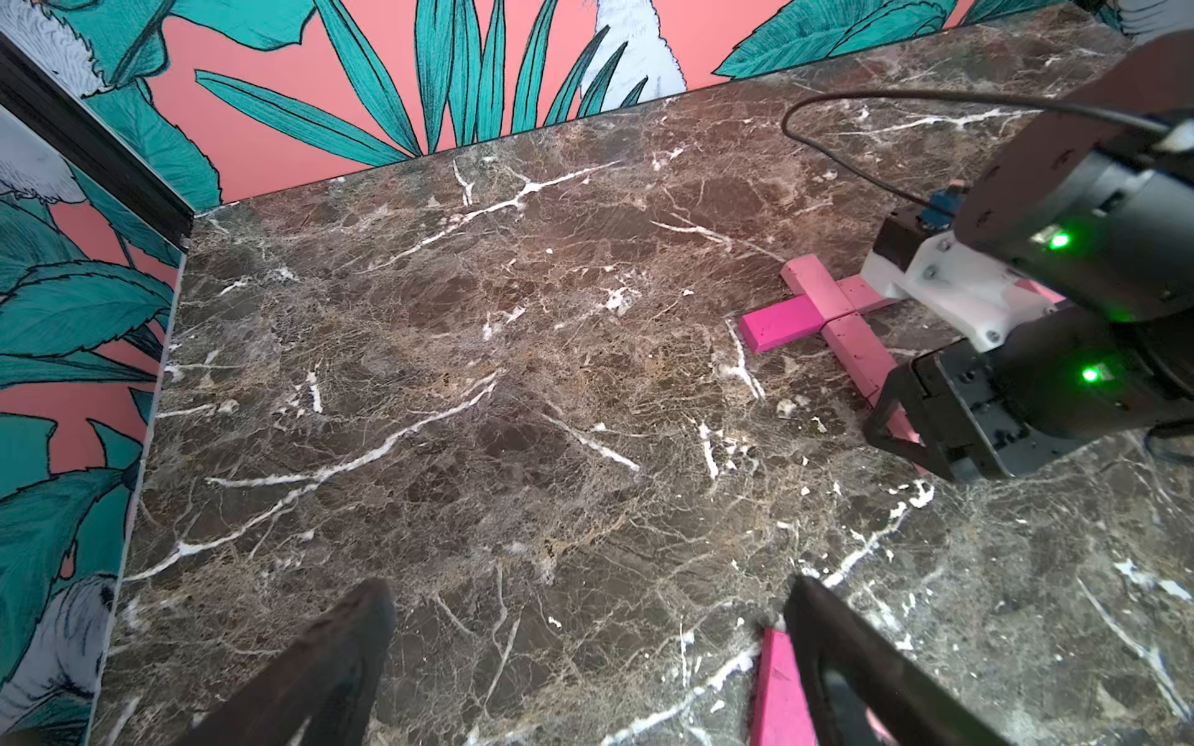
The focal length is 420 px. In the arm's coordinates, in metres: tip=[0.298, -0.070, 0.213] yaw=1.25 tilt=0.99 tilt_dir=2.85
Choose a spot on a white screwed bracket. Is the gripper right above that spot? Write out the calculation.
White screwed bracket: at (956, 290)
Spot straight below the gripper: (602, 612)
Offset right in the picture ≈ 0.204 m
Offset up in the picture ≈ 0.147 m
Picture right, in the arm's axes = (cos(yaw), sin(yaw)) = (cos(1.25), sin(1.25)) = (0.315, 0.949)
Picture up, in the arm's axes = (-sin(yaw), cos(yaw)) = (-0.949, 0.315)
Move = offset right · picture right + offset up · picture up = 0.204 · (0.315, 0.949) + 0.147 · (-0.949, 0.315) = (-0.075, 0.240) m
Target = tip + move = (0.298, -0.070) + (-0.075, 0.240) = (0.223, 0.170) m
Length of the move = √((-0.075)² + 0.240²) = 0.251 m
Lined up (within 0.02 m)? 0.251 ≥ 0.02, so no
